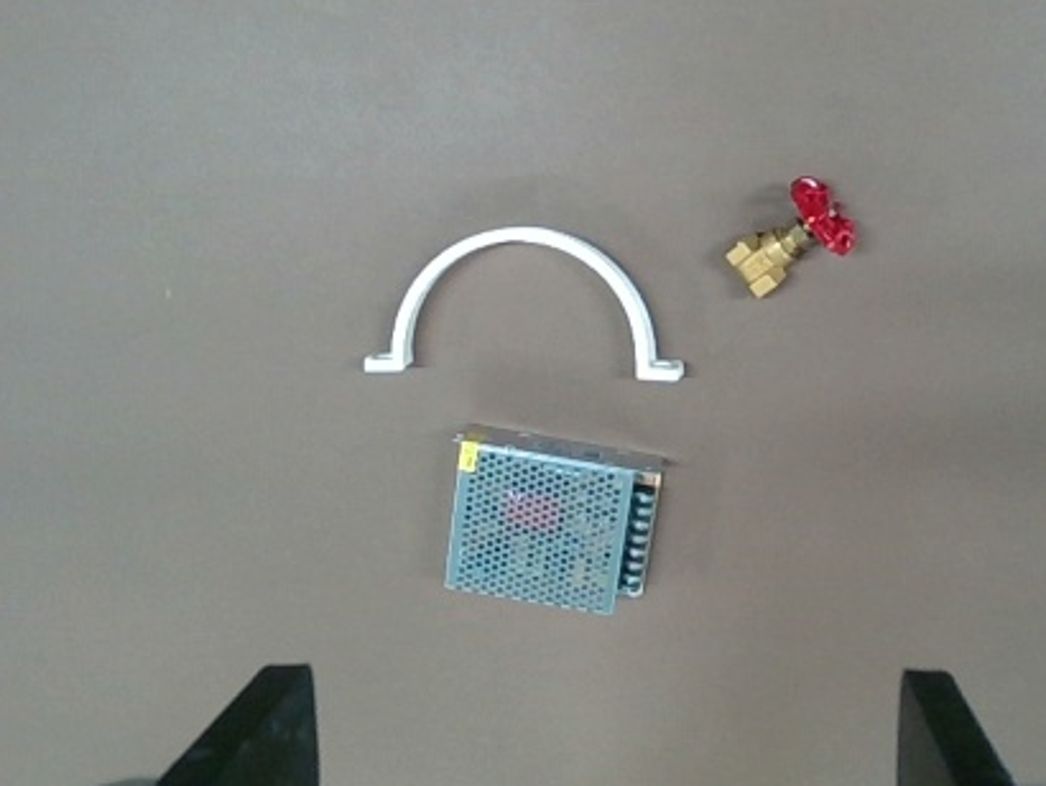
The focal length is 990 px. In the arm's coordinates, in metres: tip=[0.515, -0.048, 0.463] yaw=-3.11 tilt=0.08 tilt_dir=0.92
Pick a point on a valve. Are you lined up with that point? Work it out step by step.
Valve: at (758, 256)
Going straight down, the gripper lands at: (691, 336)
Gap right in the image ≈ 0.042 m
Gap up in the image ≈ 0.051 m
Image right, in the arm's axes = (cos(yaw), sin(yaw)) = (cos(-3.11), sin(-3.11)) = (-1.000, -0.032)
Image up, in the arm's axes = (-sin(yaw), cos(yaw)) = (0.032, -1.000)
Move = gap right × image right + gap up × image up = 0.042 × (-1.000, -0.032) + 0.051 × (0.032, -1.000) = (-0.040, -0.052) m
Goal = tip + move = (0.515, -0.048) + (-0.040, -0.052) = (0.475, -0.100) m
Distance to move = √((-0.040)² + (-0.052)²) = 0.066 m
Lined up (within 0.02 m)? 0.066 ≥ 0.02, so no
